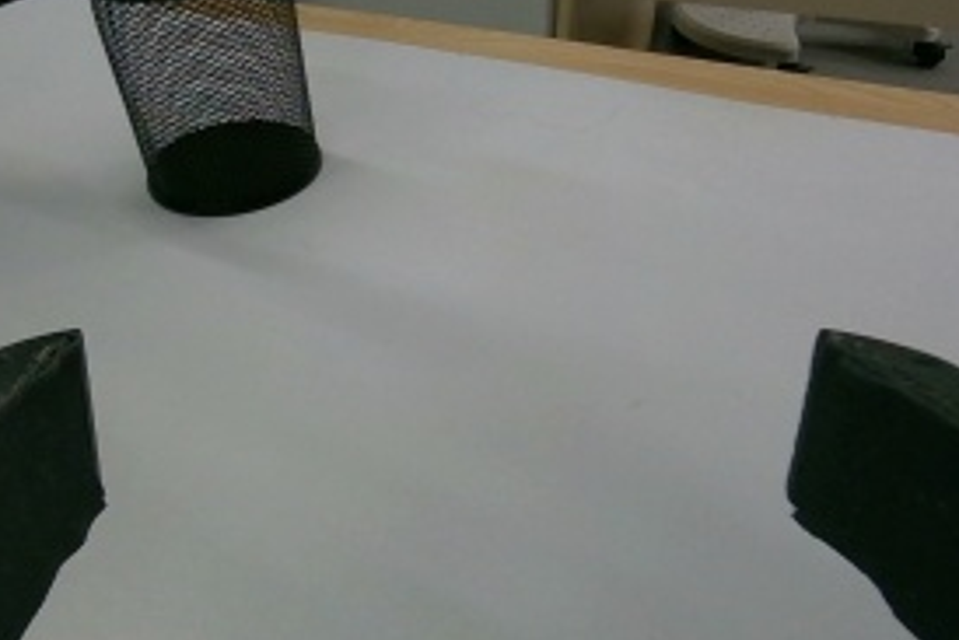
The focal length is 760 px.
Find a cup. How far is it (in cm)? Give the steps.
Location: (201, 64)
Edges: (117, 82), (301, 61)
Apparent size = sqrt((301 - 117)^2 + (82 - 61)^2) = 185 px
True size: about 7.5 cm
Distance = focal length * true size / apparent size = 760 * 7.5 / 185 = 30.8 cm
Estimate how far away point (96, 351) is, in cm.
26.8
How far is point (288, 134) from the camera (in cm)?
32.8
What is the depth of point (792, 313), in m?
0.25
